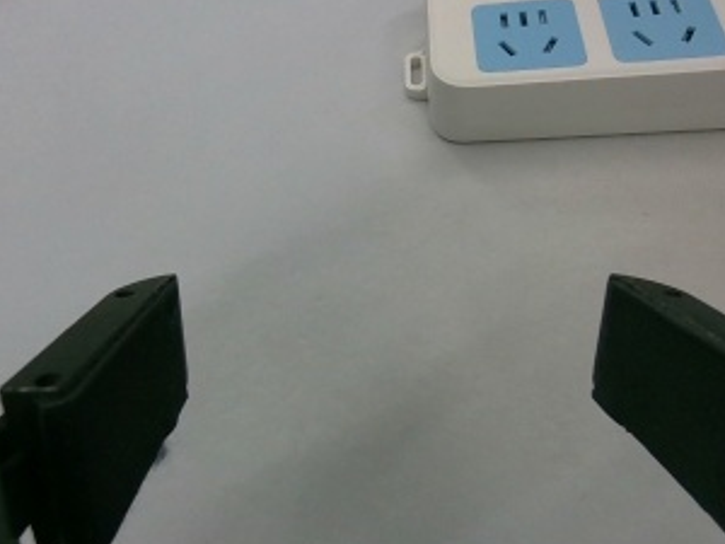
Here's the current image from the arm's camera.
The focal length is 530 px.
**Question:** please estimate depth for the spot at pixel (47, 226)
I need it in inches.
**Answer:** Approx. 7.8 in

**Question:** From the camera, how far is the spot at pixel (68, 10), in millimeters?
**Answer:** Approx. 266 mm

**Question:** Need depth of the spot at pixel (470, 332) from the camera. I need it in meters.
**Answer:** Approx. 0.158 m

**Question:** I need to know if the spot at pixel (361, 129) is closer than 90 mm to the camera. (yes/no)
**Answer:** No

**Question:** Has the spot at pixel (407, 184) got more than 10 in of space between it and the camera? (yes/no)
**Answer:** No

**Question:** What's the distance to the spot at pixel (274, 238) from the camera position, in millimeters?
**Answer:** Approx. 182 mm

